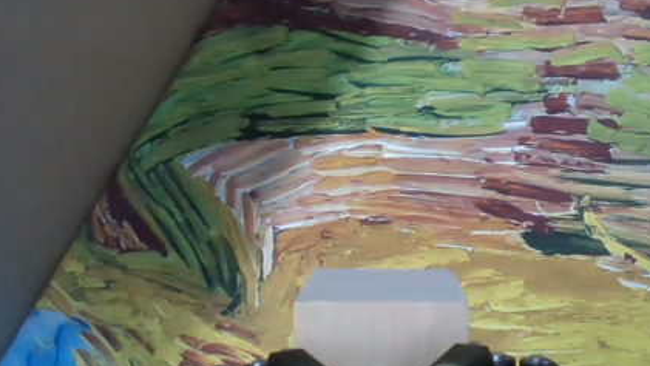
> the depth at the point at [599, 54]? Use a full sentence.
The point at [599, 54] appears at a camera distance of 40.5 cm.
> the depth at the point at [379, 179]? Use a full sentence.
The point at [379, 179] appears at a camera distance of 43.1 cm.
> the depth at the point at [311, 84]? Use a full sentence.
The point at [311, 84] appears at a camera distance of 42.6 cm.
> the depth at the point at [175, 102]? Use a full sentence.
The point at [175, 102] appears at a camera distance of 43.1 cm.
